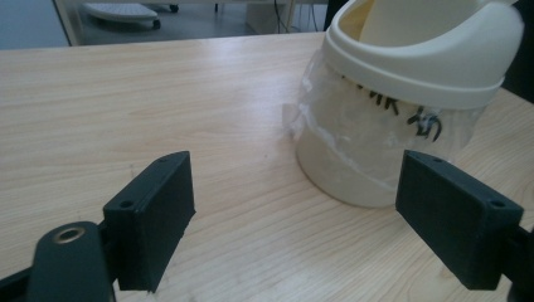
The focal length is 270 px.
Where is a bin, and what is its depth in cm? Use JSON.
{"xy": [403, 107], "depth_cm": 18.0}
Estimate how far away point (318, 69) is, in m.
0.226
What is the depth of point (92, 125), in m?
0.289
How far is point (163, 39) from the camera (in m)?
1.738
